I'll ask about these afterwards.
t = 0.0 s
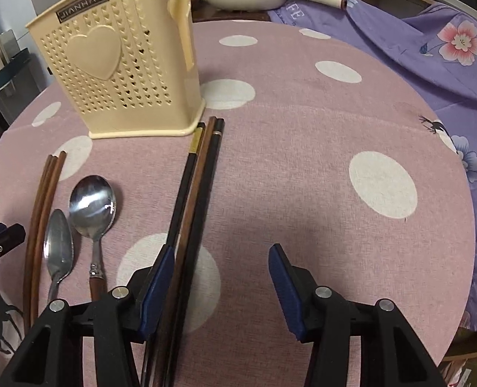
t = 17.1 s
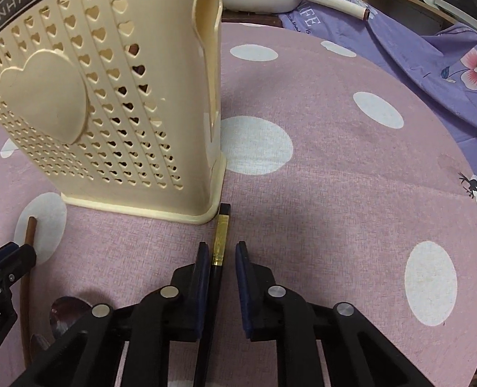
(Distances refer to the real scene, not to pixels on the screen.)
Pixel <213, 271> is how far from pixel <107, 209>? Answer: 0.088 m.
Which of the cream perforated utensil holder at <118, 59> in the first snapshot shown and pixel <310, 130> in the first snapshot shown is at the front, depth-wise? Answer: The cream perforated utensil holder at <118, 59> in the first snapshot shown.
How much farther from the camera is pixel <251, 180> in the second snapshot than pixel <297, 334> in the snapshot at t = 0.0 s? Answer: 0.093 m.
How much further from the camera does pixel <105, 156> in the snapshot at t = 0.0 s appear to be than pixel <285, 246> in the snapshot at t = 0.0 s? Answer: 0.054 m.
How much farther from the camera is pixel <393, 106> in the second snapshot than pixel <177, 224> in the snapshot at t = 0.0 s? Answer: 0.083 m.
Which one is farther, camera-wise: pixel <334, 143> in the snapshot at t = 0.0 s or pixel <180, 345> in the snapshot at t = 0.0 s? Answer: Pixel <334, 143> in the snapshot at t = 0.0 s.
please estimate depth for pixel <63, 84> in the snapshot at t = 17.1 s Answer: 0.055 m.
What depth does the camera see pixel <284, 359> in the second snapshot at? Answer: 0.050 m.
